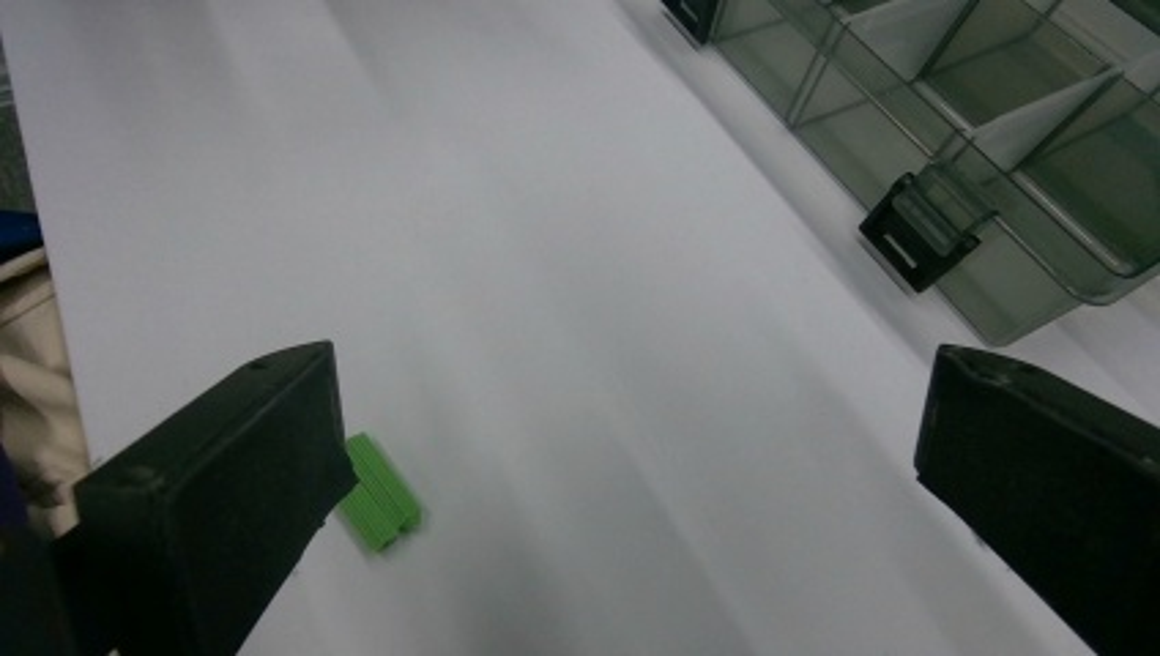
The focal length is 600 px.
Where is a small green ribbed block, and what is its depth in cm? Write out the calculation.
Location: (381, 504)
Opposite edges: (342, 511), (396, 474)
Apparent size = sqrt((396 - 342)^2 + (511 - 474)^2) = 65 px
Real size ≈ 1.4 cm
Distance = focal length * real size / apparent size = 600 * 1.4 / 65 = 12.9 cm
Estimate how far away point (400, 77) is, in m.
0.202
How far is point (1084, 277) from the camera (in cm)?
13.7
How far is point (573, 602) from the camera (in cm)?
13.2
